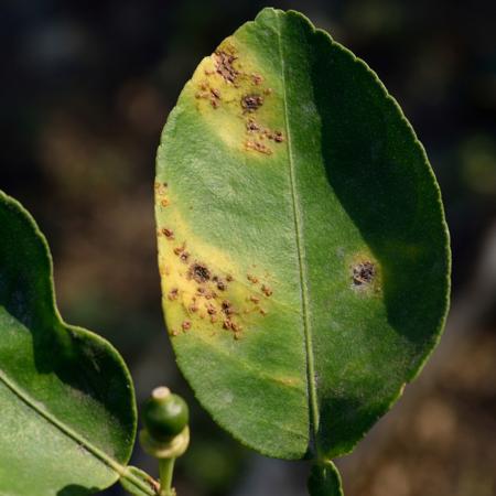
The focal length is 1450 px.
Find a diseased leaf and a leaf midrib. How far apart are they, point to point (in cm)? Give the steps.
Diseased leaf: at (298, 240), depth ≈ 23.5 cm
Leaf midrib: at (299, 254), depth ≈ 23.6 cm
Gap across the image ≈ 0.2 cm
Depth gap = 23.6 - 23.5 = 0.1 cm
Straight-line distance = √(gap across the image² + depth gap²) = √(0.2² + 0.1²) = 0.2 cm
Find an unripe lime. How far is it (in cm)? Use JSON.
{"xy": [164, 414], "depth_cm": 21.2}
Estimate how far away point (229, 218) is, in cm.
23.3
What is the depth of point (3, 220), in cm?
22.4
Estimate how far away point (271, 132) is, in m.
0.237
